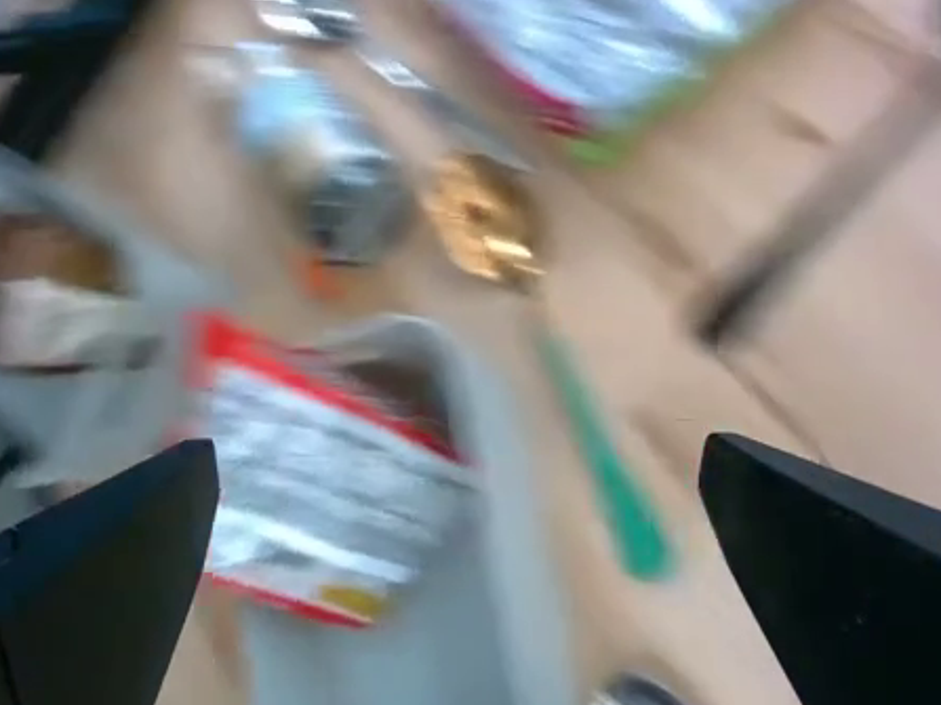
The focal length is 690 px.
To center the red ramen packet at pixel (346, 487) on the tool axis, the gripper moves one inch to the left and four inches down.
The sideways correction needed to align the end effector with the green handle at pixel (622, 495) is three inches to the right.
Using the gripper's own axes, the move from the fingertips to the spoon at pixel (478, 203) is one inch to the right, one inch up and eight inches forward.
